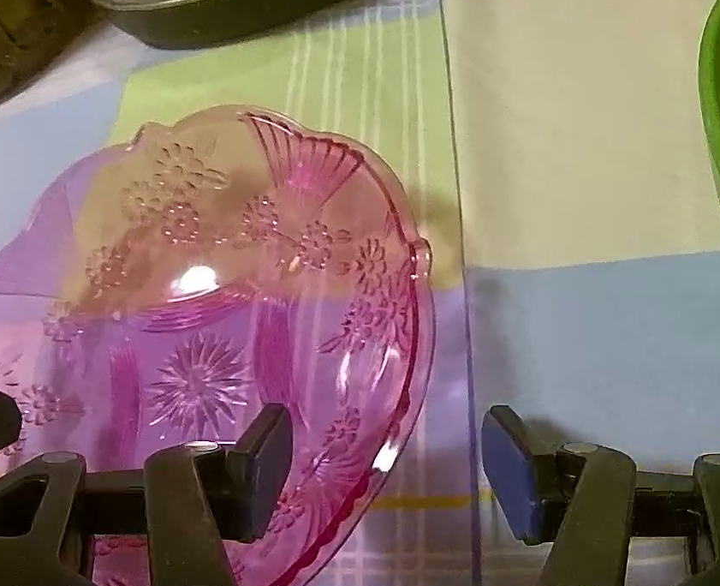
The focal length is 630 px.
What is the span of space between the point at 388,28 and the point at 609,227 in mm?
150

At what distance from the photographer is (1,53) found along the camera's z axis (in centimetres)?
34.5

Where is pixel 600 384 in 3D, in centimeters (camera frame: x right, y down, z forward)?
(7.1, 2.7, 17.9)

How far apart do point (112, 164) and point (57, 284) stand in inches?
2.14

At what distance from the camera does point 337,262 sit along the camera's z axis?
0.214m

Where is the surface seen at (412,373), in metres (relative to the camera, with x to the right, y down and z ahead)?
(0.013, 0.020, 0.159)

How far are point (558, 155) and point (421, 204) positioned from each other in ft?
0.175

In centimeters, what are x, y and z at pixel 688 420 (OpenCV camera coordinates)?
(9.4, 3.8, 16.5)

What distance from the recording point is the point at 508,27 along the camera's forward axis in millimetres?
259

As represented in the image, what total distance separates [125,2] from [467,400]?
280 mm

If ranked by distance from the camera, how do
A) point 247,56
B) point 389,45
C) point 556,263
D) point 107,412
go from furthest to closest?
point 247,56 > point 389,45 > point 107,412 > point 556,263

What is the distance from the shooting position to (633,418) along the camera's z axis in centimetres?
17.1

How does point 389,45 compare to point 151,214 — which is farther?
point 389,45

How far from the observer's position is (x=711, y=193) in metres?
0.193

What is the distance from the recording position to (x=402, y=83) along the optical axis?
0.865ft

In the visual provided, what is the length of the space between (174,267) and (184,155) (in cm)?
4.4

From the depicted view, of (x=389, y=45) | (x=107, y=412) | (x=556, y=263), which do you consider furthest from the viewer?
(x=389, y=45)

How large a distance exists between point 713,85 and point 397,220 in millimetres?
96

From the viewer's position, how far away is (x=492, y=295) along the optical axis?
0.670ft

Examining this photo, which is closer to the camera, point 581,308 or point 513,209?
point 581,308

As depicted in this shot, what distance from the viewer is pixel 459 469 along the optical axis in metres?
0.183

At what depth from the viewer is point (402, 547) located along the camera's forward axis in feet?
0.582
